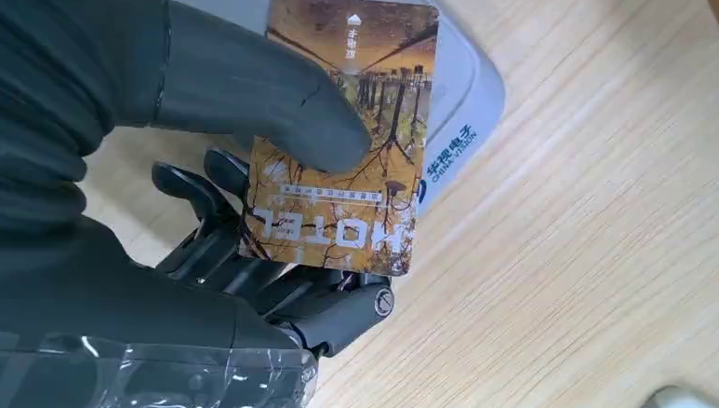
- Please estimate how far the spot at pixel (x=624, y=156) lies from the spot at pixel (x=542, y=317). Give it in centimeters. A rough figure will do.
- Close to 9 cm.
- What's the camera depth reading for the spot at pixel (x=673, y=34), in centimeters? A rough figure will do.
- That's 17 cm.
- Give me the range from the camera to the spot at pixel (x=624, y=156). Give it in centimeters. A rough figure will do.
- I'd estimate 19 cm.
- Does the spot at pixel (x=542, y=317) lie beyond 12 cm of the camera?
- Yep
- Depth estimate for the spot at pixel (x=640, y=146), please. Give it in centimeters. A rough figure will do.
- It's roughly 19 cm from the lens.
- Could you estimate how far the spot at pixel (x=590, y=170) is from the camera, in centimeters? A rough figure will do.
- I'd estimate 19 cm.
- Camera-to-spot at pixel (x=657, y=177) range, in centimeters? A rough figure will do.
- Approximately 19 cm.
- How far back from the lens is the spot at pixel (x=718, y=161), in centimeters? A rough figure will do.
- 20 cm, roughly.
